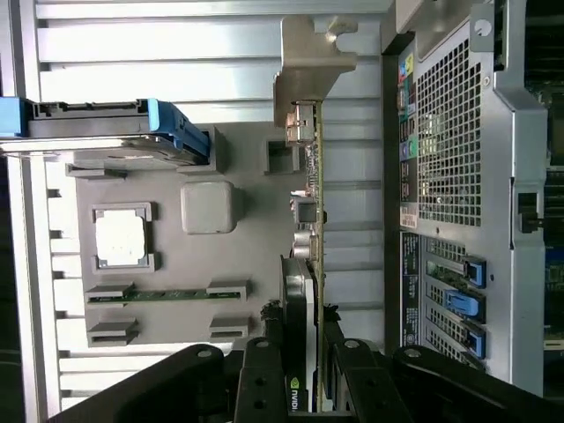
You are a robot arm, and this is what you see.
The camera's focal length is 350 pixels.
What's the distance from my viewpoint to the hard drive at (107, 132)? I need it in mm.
Close to 179 millimeters.
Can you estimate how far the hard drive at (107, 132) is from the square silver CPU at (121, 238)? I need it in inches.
Somewhere around 6.3 inches.
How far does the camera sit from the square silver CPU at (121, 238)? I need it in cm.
It's roughly 31.4 centimeters from the lens.
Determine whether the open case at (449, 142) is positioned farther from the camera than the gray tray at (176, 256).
no
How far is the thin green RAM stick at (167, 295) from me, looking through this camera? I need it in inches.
Depth: 12.5 inches.
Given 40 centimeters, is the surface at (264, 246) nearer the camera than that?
yes
